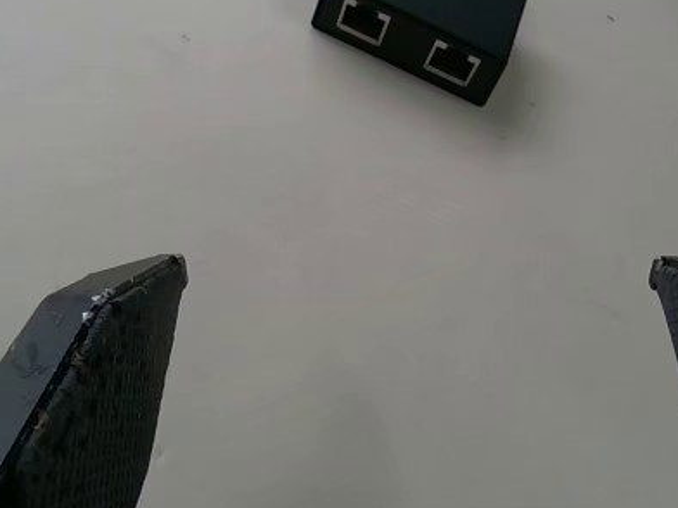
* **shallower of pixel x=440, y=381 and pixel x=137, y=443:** Pixel x=137, y=443
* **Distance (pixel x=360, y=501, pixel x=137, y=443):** 46 mm
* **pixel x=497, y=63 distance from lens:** 188 mm
